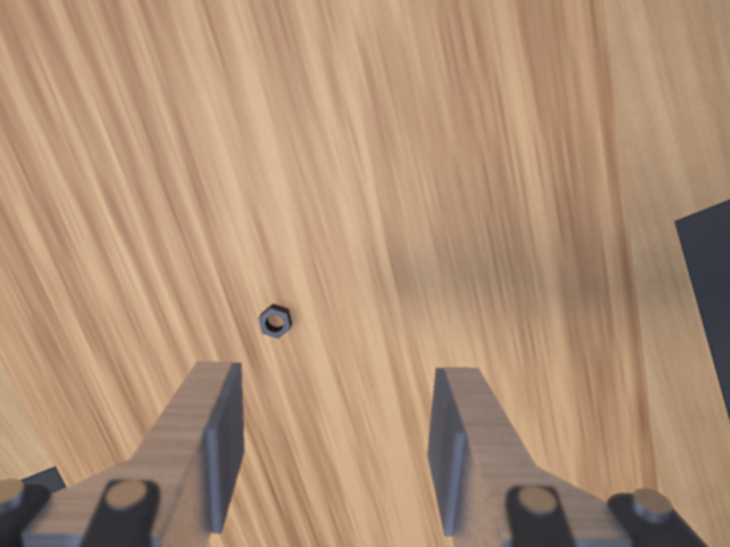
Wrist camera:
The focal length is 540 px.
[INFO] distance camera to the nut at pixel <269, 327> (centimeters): 18.0
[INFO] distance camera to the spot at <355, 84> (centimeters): 15.8
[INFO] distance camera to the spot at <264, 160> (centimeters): 16.6
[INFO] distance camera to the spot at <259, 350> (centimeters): 18.6
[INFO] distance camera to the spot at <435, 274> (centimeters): 17.6
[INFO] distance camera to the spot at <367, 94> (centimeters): 15.9
